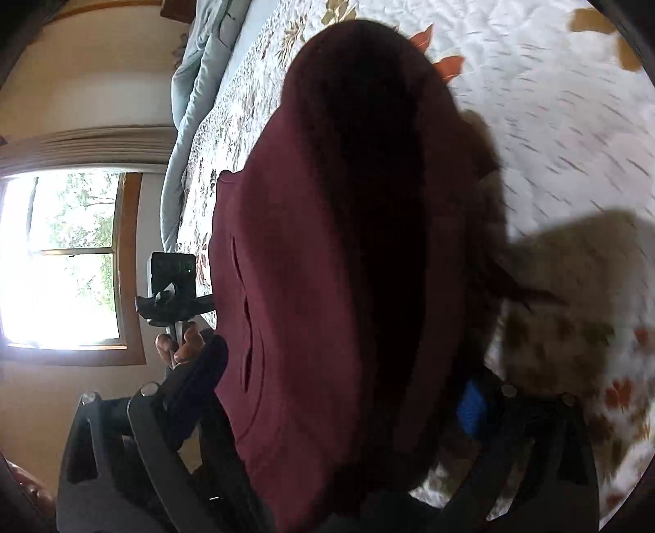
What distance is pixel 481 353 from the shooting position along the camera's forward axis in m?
0.089

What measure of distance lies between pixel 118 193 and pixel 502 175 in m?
2.098

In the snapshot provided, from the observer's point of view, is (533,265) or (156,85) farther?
(156,85)

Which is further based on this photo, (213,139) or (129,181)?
(129,181)

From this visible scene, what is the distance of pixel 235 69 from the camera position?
0.593 meters

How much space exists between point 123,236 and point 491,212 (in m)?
2.026

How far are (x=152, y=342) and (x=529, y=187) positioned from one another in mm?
2101

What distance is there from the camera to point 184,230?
929mm

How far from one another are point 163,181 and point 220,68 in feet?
3.693

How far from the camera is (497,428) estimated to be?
0.177 feet

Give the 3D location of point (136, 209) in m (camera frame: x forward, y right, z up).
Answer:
(1.402, -1.411, 0.439)

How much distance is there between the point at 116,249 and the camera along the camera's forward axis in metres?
1.329

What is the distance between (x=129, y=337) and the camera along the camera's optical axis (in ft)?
4.556

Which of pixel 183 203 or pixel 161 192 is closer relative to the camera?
pixel 183 203

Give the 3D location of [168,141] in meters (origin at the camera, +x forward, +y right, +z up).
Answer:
(1.340, -1.140, 0.907)

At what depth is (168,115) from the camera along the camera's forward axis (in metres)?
1.376

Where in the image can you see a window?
(61,254)

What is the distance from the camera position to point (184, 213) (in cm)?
97.6
